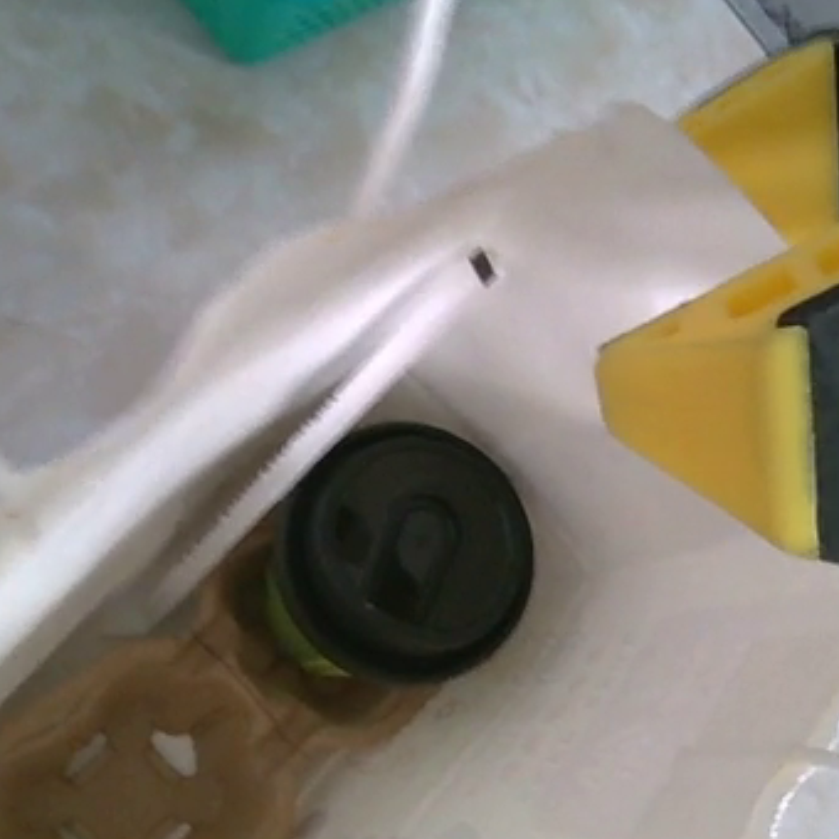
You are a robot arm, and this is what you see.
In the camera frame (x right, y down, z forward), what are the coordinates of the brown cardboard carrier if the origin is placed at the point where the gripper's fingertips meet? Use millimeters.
(-118, 108, 282)
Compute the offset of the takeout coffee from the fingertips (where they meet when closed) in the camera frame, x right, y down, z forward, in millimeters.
(-10, -3, 216)
